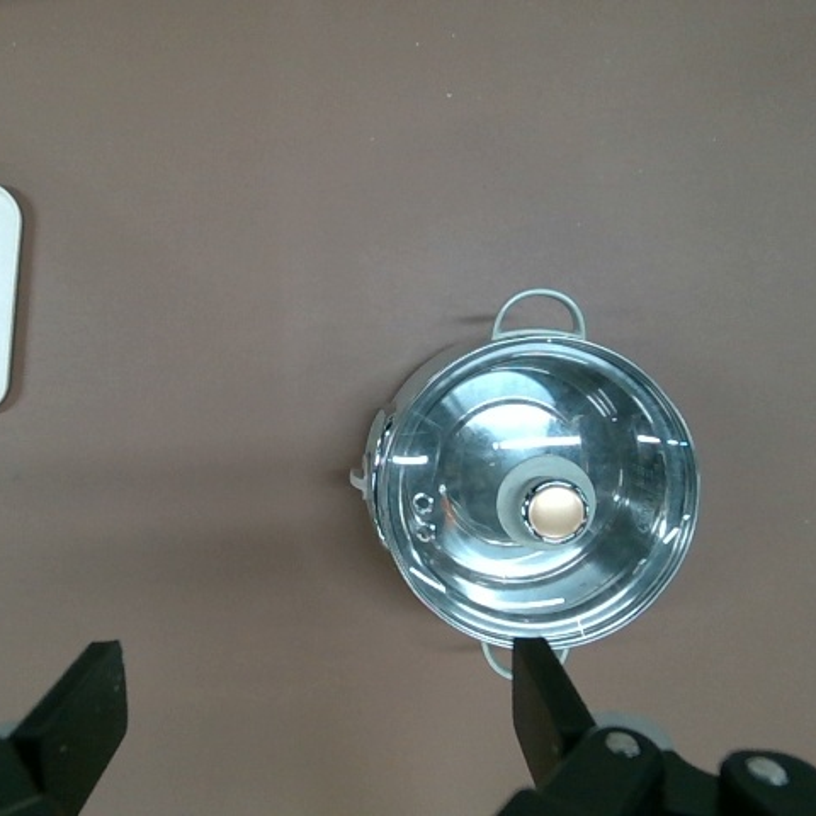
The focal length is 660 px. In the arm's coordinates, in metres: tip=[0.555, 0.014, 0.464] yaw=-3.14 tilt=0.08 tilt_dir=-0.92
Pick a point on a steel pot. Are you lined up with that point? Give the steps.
Steel pot: pixel (526, 480)
Spot straight below the gripper: (367, 458)
Error right in the picture ~ 0.114 m
Error up in the picture ~ -0.007 m
Picture right, in the arm's axes = (cos(yaw), sin(yaw)) = (cos(-3.14), sin(-3.14)) = (-1.000, -0.002)
Picture up, in the arm's axes = (-sin(yaw), cos(yaw)) = (0.002, -1.000)
Move = error right * picture right + error up * picture up = 0.114 * (-1.000, -0.002) + (-0.007) * (0.002, -1.000) = (-0.114, 0.007) m
Target = tip + move = (0.555, 0.014) + (-0.114, 0.007) = (0.441, 0.021) m
Distance to move = sqrt((-0.114)**2 + 0.007**2) = 0.114 m
Lined up (within 0.02 m)? 0.114 >= 0.02, so no
